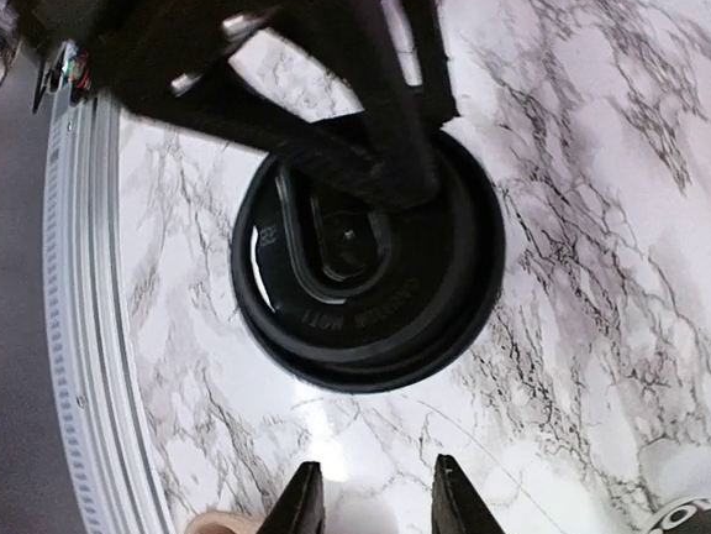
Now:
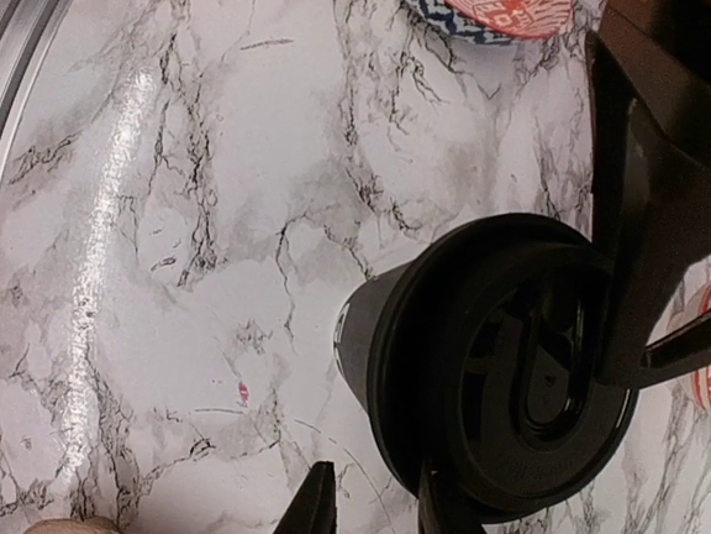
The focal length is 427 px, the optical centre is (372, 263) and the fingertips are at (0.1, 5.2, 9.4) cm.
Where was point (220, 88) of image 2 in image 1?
[220, 184]
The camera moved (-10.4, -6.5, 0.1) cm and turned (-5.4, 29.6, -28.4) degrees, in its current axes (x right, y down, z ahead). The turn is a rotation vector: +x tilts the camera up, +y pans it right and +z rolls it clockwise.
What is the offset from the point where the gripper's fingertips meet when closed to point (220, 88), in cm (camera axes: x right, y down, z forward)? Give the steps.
In image 1: (220, 184)
Lens distortion: large, but it has little effect on this depth
Corrected for the turn = (220, 184) rotated by (5.4, -29.6, 28.4) degrees = (-14, -58)
Shift in x = -14 − 220 = -234 px
Pixels from centre = -14 − 372 = -386 px
Depth = (focal length × move right − pixels from centre × move ahead) / shift = (427 × (-10.4) − (-386) × 0.1) / (-234) = (-4440.8 − (-38.6)) / (-234) = -4402.2 / (-234) = 18.8 cm
Right of the camera ≈ -7.5 cm
Down from the camera ≈ -8.5 cm
Offset = (right, down, depth) − fingertips = (-7.5, -8.5, 18.8) − (0.1, 5.2, 9.4) = (-7.6, -13.7, 9.4) cm
Would closing now pinch that exact spot? no
